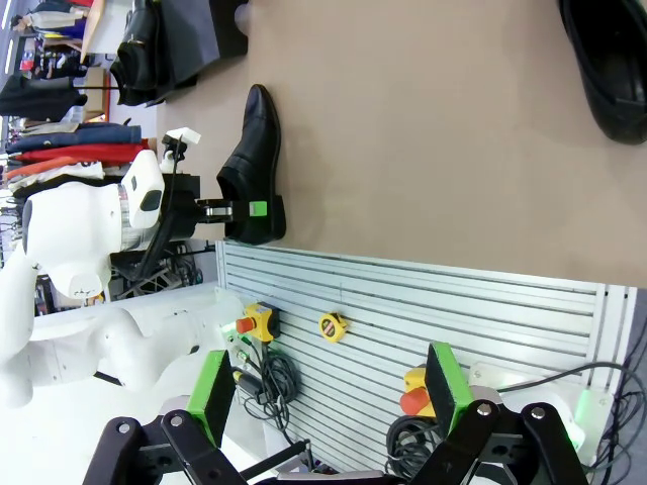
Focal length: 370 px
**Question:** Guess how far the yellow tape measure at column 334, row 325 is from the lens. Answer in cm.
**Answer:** 73.9 centimeters

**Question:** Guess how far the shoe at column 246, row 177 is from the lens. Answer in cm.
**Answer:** 55.6 centimeters

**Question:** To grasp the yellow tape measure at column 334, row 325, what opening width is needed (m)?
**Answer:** 0.061 meters

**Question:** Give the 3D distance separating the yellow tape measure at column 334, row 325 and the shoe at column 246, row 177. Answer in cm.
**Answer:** 35.5 centimeters

